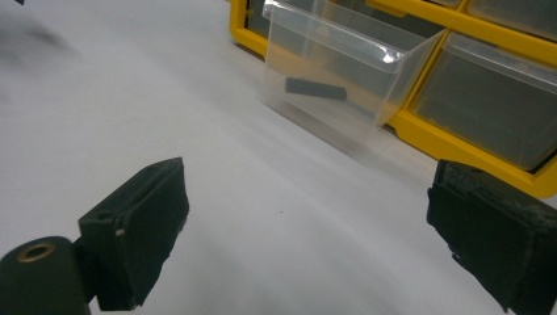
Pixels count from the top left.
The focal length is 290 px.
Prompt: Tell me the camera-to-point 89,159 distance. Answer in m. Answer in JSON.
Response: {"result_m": 0.202}

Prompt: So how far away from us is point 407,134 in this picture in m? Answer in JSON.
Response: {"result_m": 0.286}

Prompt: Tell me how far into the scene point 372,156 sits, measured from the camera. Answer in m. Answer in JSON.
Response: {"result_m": 0.264}

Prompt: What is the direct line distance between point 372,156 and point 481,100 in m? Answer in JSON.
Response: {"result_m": 0.102}

